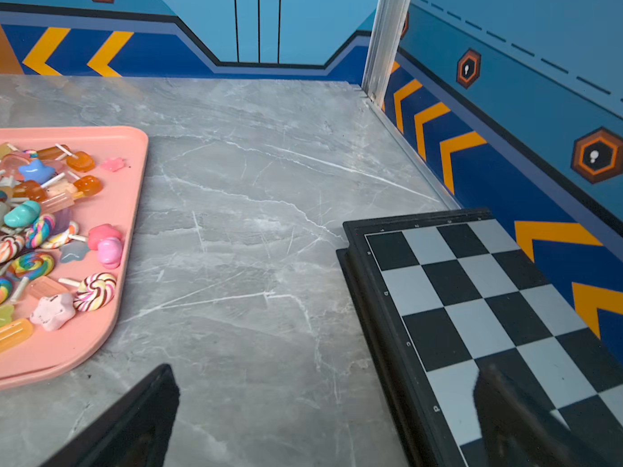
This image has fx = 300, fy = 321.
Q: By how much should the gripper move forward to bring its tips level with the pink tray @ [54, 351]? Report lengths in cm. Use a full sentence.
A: Only counting the approach direction, the pink tray @ [54, 351] is forward of the fingertip plane by 7.2 cm.
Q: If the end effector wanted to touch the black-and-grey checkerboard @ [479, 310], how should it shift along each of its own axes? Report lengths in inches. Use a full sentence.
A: The hand-frame displacement from the fingertips to the black-and-grey checkerboard @ [479, 310] is 4.4 in to the right, 3.0 in down and 4.2 in forward.
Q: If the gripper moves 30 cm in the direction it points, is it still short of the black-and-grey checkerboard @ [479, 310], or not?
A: No.
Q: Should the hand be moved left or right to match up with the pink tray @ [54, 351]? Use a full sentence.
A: To bring the tool in line with the pink tray @ [54, 351], nudge it left.
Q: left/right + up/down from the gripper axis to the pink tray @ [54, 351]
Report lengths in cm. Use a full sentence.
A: The alignment correction needed for the pink tray @ [54, 351] in the gripper's own frame is 17.7 cm to the left and 7.8 cm down.
